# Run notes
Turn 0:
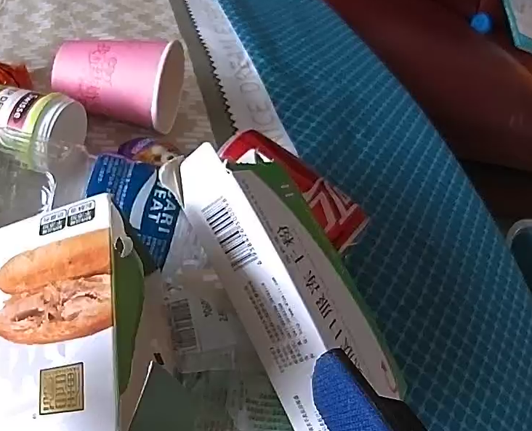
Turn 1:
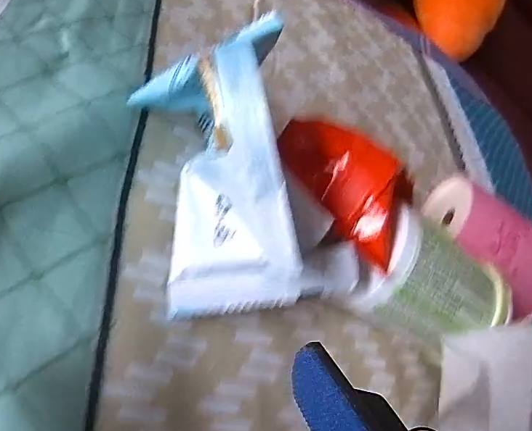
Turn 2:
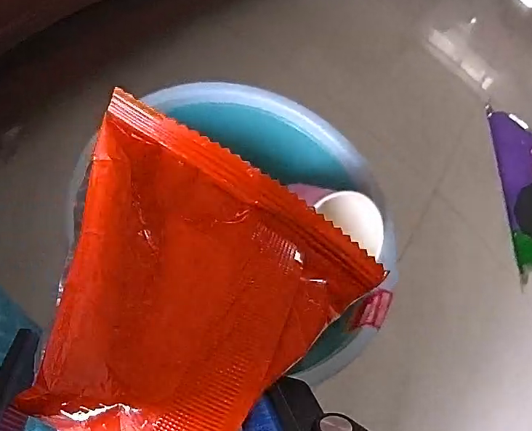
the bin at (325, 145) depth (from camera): 14.2 inches
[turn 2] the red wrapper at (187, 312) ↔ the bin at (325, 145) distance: 11.5 inches
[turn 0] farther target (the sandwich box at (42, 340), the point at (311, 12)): the point at (311, 12)
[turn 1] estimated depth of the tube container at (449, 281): 7.2 inches
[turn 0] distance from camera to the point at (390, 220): 12.7 inches
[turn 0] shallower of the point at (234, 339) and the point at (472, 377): the point at (234, 339)
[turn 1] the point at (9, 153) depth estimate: 5.6 inches
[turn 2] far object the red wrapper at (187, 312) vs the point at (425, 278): the point at (425, 278)
